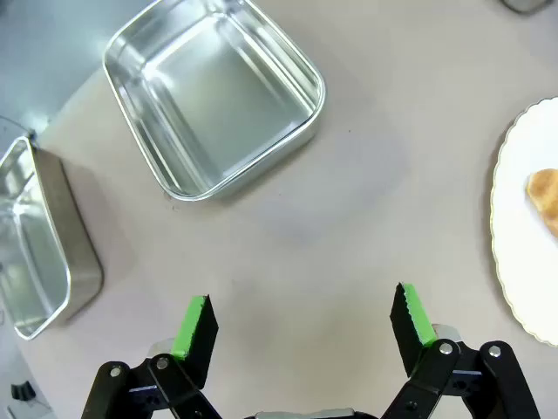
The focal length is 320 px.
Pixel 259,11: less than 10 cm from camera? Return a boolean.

False

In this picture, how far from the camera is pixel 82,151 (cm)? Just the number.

28.1

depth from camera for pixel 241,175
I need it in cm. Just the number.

20.4

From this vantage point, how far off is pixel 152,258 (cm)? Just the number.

25.9

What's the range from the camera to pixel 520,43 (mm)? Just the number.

213

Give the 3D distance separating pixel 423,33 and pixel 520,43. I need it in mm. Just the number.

112

